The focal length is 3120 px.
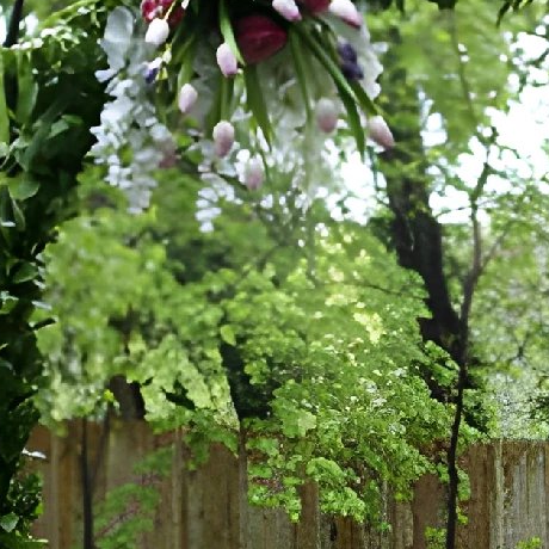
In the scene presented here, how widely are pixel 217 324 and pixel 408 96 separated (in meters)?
0.74

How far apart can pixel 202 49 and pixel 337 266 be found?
4.03 metres

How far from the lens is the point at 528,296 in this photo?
7.21 metres

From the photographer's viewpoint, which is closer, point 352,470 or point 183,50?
point 183,50

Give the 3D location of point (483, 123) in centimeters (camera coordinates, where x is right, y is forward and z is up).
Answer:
(51, 760, 37)

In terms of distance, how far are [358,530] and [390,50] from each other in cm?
147

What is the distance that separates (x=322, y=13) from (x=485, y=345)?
362cm

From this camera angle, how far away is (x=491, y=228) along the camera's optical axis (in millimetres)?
7354

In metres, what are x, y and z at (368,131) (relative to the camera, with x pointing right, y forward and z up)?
(0.11, 3.50, 0.16)

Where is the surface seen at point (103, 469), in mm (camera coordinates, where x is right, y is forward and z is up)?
(-435, 7942, -496)

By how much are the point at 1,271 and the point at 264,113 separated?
45 cm

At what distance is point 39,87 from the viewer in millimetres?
3712

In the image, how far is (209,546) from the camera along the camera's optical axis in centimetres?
742

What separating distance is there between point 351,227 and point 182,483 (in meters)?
0.77

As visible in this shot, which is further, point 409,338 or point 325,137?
point 409,338

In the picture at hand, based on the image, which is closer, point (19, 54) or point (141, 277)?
point (19, 54)

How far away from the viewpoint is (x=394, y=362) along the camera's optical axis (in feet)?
23.4

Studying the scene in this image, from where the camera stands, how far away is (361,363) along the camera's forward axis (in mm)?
7211

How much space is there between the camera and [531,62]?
7.66 m

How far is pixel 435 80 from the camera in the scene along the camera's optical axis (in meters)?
7.76

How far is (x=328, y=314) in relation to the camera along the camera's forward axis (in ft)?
24.4
